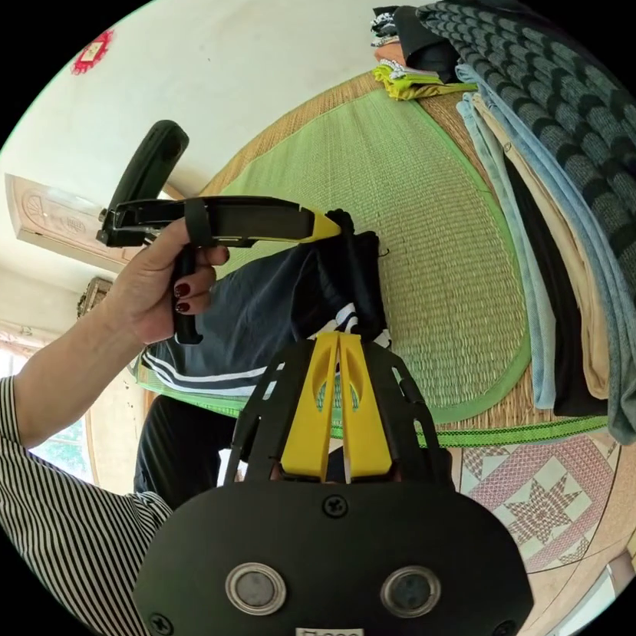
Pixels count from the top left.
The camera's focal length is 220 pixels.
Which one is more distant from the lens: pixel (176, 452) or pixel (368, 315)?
pixel (176, 452)
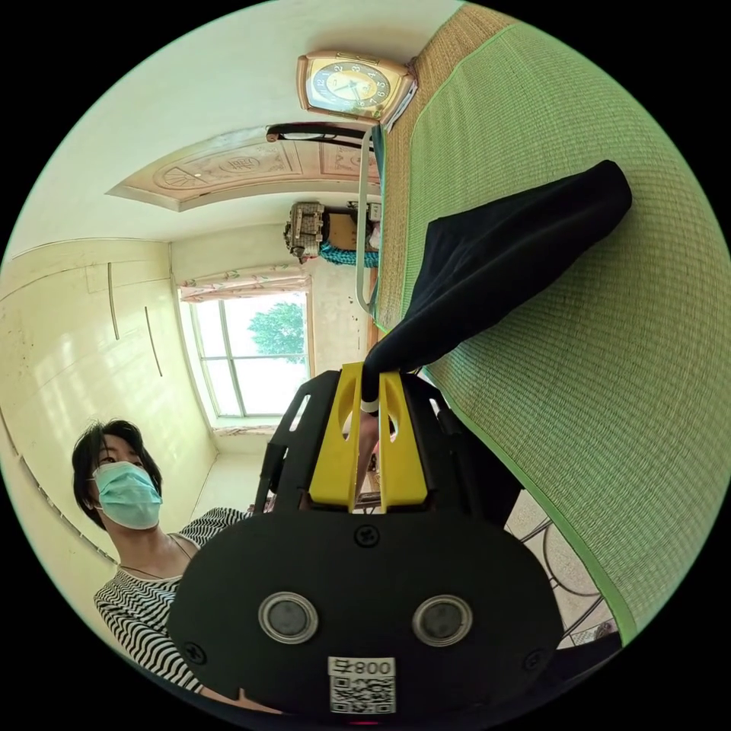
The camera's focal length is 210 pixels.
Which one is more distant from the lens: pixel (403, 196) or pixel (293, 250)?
pixel (293, 250)
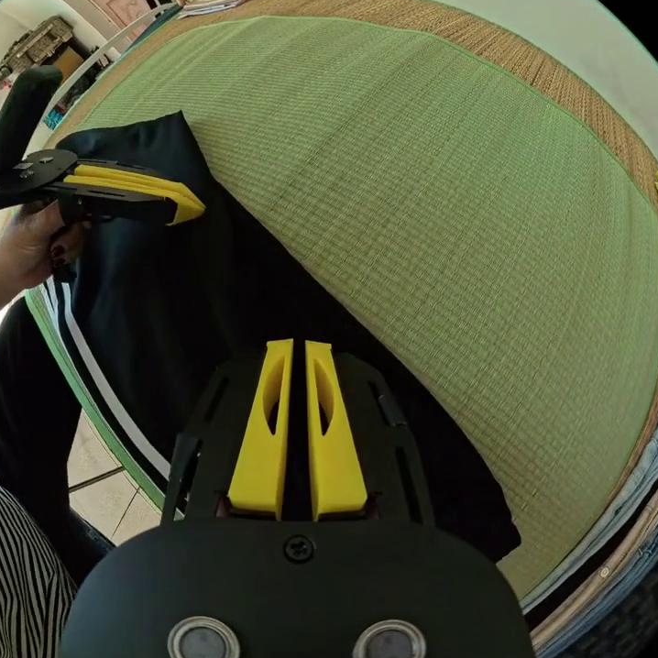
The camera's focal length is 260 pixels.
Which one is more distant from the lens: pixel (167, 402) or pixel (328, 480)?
pixel (167, 402)
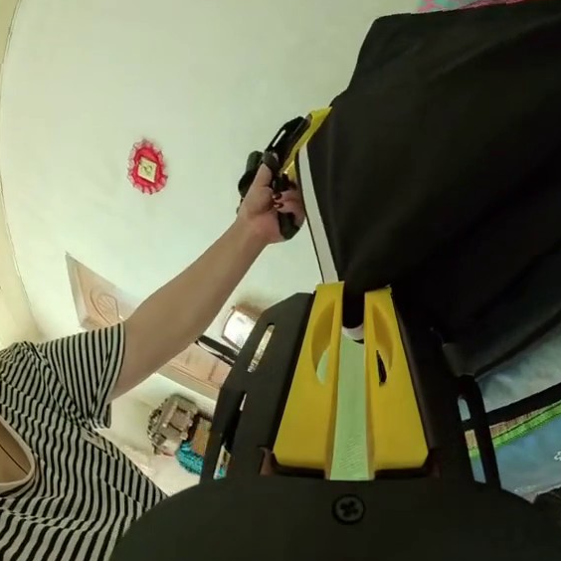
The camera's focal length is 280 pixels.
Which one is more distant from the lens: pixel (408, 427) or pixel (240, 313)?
pixel (240, 313)
